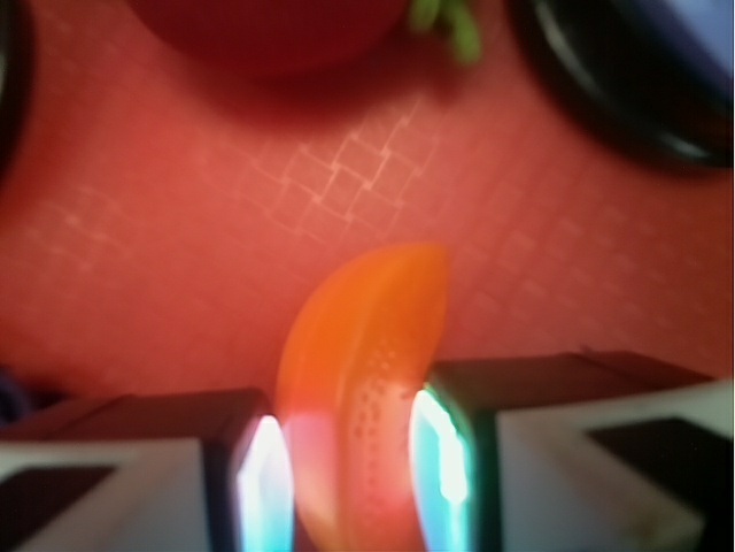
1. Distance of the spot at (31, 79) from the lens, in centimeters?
8.3 centimeters
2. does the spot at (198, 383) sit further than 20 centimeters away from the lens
nope
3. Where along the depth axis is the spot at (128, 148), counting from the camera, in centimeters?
8.4 centimeters
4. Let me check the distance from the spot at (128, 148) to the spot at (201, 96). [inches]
0.8 inches
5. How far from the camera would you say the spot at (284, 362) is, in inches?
3.3 inches
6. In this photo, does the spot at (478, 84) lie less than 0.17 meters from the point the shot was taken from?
yep
